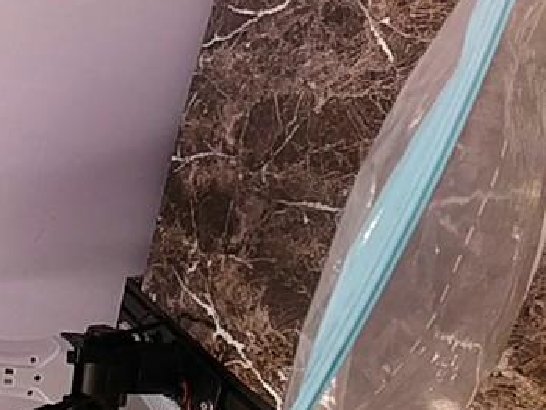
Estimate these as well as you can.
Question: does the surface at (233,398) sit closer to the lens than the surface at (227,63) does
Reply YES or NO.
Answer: YES.

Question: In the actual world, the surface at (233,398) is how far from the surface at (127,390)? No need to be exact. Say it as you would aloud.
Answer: Twelve centimetres.

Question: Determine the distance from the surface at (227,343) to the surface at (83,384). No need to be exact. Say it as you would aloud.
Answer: Fifteen centimetres.

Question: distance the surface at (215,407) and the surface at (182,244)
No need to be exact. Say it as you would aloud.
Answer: Twenty-two centimetres.

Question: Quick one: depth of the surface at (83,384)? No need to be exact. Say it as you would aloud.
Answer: Forty-nine centimetres.

